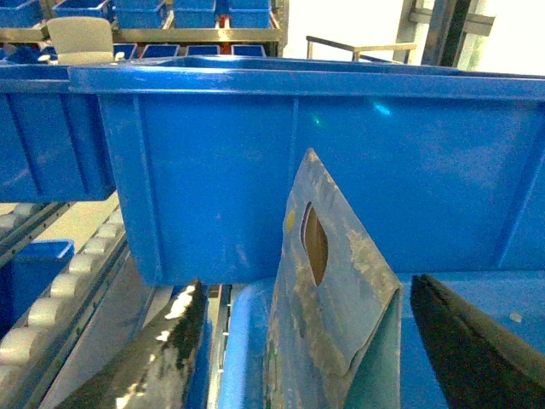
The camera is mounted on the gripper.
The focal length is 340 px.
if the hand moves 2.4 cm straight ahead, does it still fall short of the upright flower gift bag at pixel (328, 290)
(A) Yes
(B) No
B
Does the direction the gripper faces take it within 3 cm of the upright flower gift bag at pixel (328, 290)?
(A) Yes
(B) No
A
